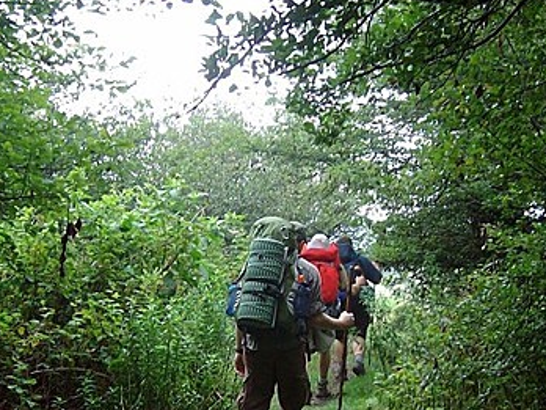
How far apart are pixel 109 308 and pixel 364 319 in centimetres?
525

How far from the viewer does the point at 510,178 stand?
5.67 metres

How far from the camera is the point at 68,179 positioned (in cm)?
556

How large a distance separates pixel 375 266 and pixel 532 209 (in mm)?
5838

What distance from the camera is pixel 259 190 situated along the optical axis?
2749 cm

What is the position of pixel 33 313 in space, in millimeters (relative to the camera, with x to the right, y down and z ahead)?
(-2651, 1196, 8470)

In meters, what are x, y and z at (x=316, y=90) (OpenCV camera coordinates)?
(0.23, -0.62, 4.46)

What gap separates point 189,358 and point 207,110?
26.5 m

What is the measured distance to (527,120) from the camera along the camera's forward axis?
214 inches

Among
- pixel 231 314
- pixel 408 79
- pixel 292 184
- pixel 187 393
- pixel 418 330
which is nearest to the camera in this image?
pixel 408 79

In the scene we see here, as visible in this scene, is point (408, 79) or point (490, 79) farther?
point (490, 79)

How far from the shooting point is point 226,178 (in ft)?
92.1

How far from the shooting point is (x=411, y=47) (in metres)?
4.25

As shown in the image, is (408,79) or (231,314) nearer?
(408,79)

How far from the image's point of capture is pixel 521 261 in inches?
232

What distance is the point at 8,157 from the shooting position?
4.74m

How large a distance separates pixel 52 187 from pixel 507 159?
3.07 m

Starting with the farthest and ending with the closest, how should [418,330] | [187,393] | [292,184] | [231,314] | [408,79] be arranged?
1. [292,184]
2. [418,330]
3. [187,393]
4. [231,314]
5. [408,79]

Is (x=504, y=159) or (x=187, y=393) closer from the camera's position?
(x=504, y=159)

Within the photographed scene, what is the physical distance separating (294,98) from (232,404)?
5.91 metres

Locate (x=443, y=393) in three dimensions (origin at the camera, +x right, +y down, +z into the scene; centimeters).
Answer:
(177, 197, 807)

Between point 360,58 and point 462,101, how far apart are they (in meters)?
1.22

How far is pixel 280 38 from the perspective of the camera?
378 cm
